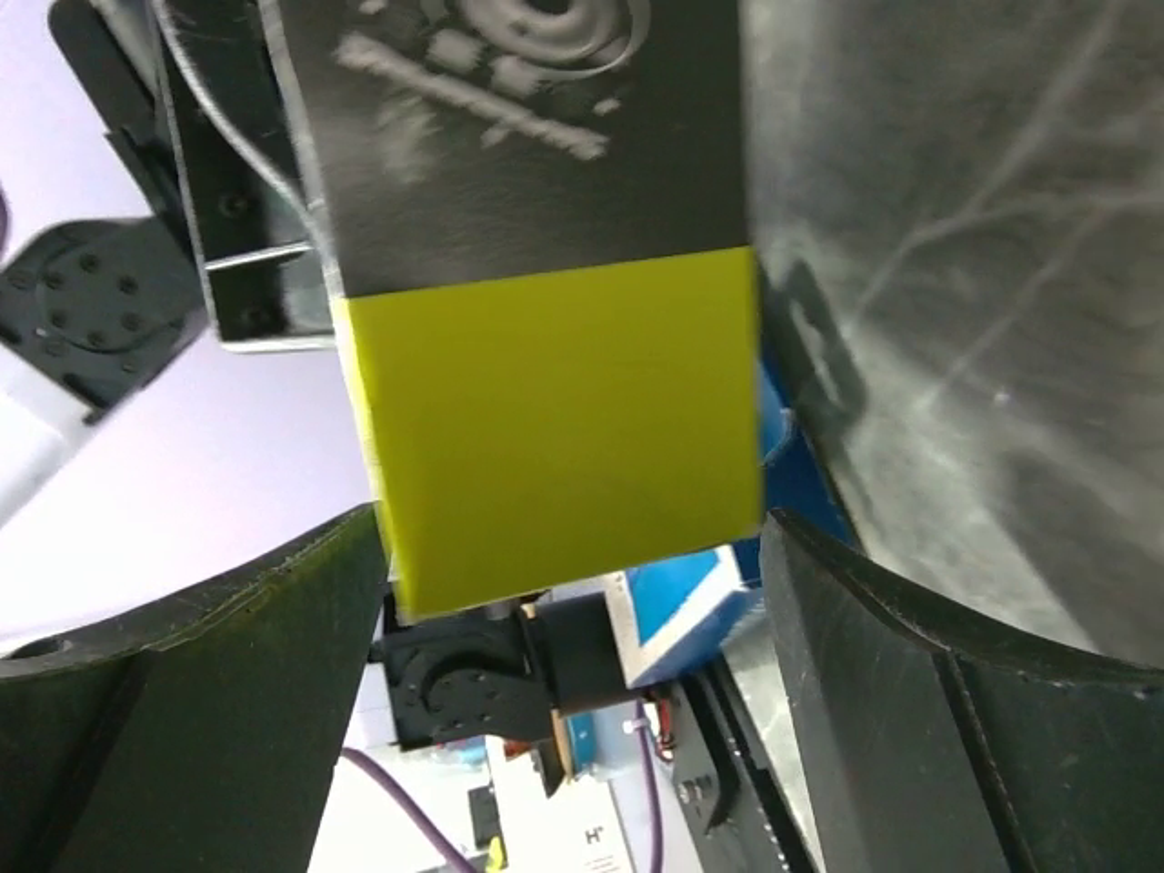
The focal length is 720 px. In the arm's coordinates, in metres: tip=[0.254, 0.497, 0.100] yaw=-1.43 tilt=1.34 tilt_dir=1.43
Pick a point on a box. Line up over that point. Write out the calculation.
Box: at (522, 173)
Going straight down, the gripper lands at: (918, 465)
Offset right in the image ≈ 0.023 m (measured parallel to the ground, though from here the point appears left of the landing spot)
Offset up in the image ≈ 0.077 m
Image right, in the arm's axes = (cos(yaw), sin(yaw)) = (cos(-1.43), sin(-1.43)) = (0.140, -0.990)
Image up, in the arm's axes = (-sin(yaw), cos(yaw)) = (0.990, 0.140)
Move = offset right × image right + offset up × image up = 0.023 × (0.140, -0.990) + 0.077 × (0.990, 0.140) = (0.079, -0.012) m
Target = tip + move = (0.254, 0.497) + (0.079, -0.012) = (0.333, 0.485) m
Distance to move = √(0.079² + (-0.012)²) = 0.080 m
Lined up already (within 0.02 m)? 0.080 ≥ 0.02, so no
